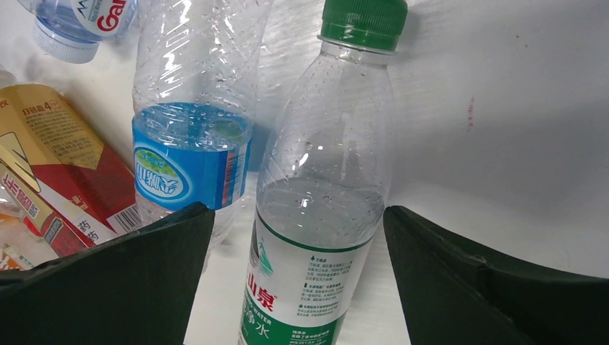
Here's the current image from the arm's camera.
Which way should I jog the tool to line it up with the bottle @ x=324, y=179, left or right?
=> right
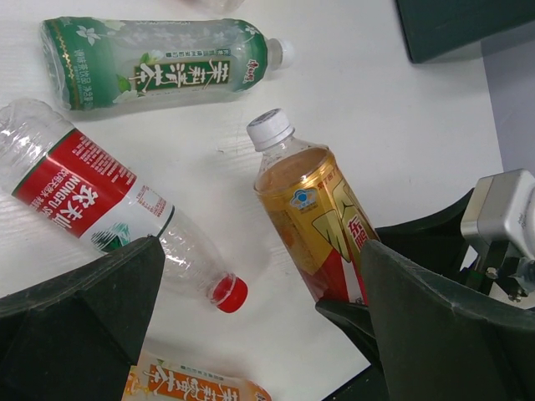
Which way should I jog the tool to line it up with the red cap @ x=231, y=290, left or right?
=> left
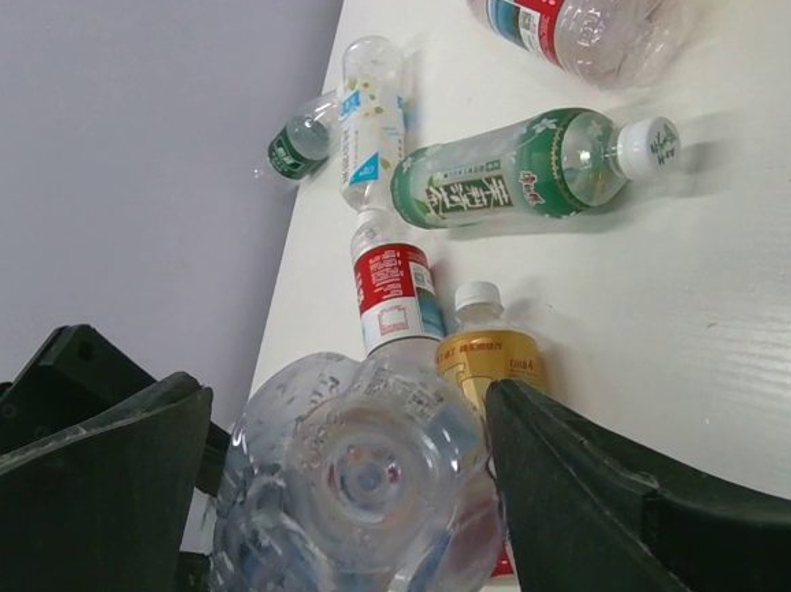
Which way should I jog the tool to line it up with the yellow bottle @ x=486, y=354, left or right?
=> right
